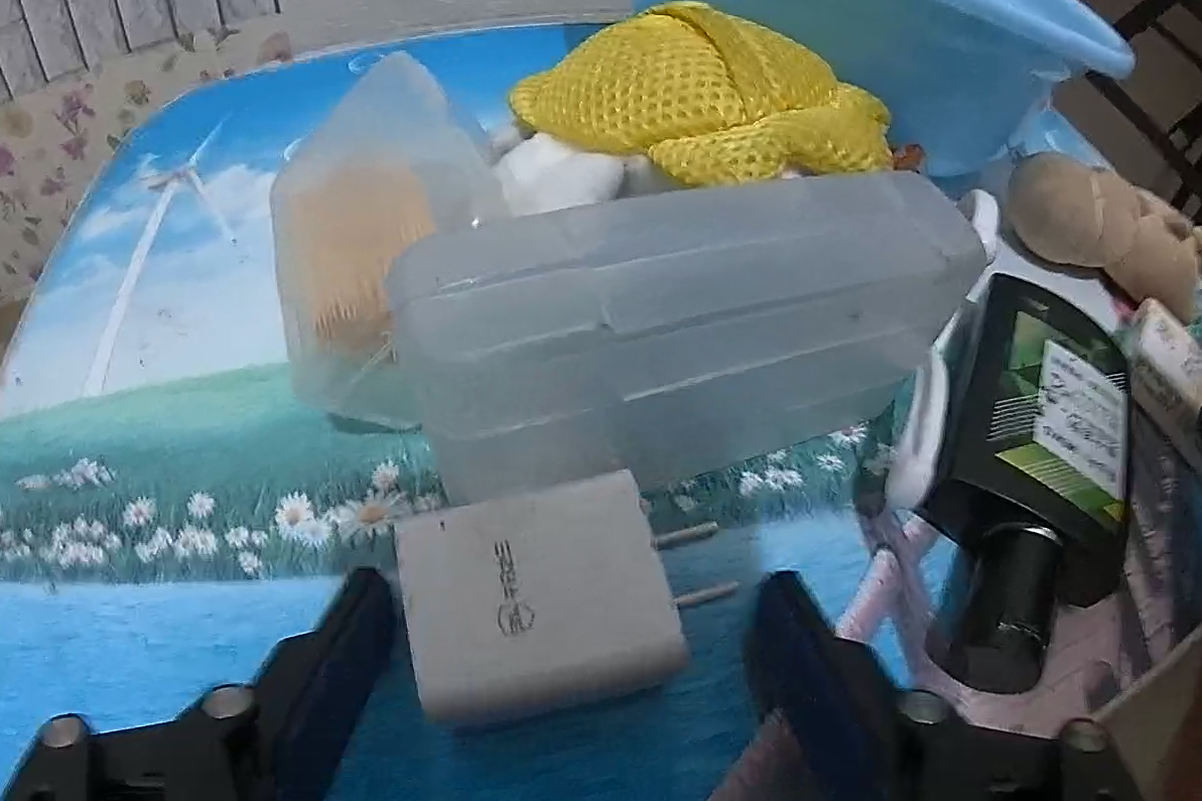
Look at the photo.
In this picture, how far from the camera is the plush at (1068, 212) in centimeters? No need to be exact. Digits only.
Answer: 16
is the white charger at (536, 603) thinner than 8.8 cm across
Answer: yes
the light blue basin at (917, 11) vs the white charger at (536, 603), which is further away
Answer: light blue basin
